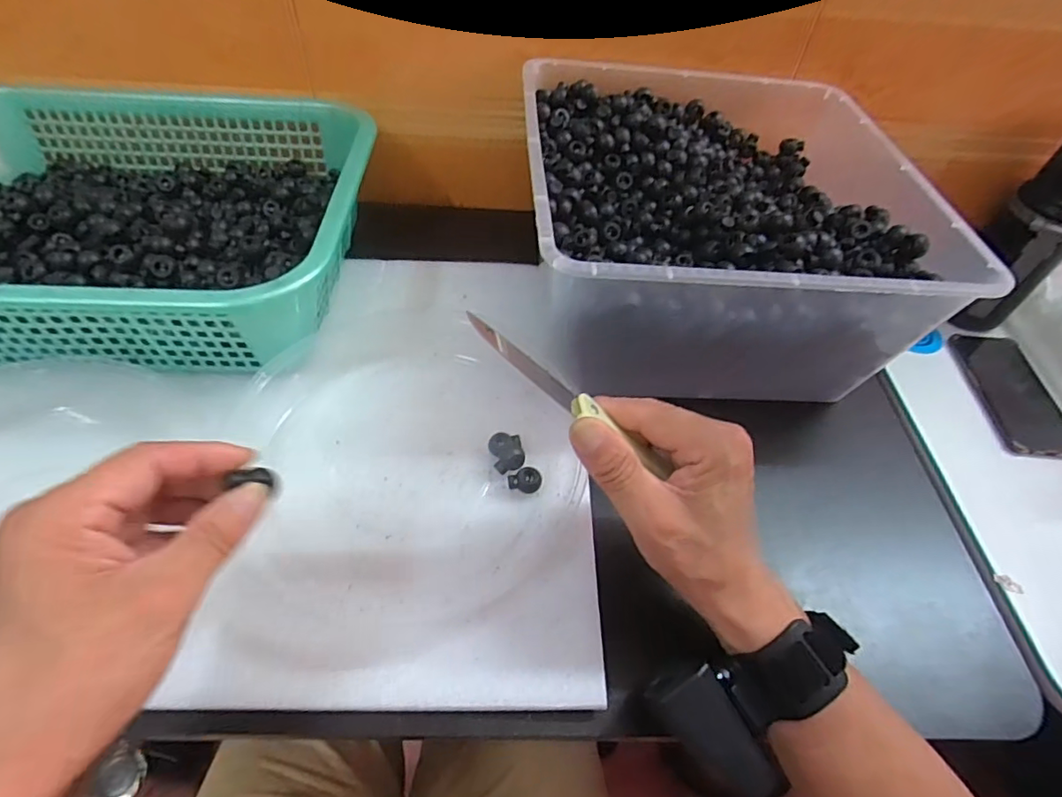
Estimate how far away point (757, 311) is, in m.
0.399
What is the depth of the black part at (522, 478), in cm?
37.5
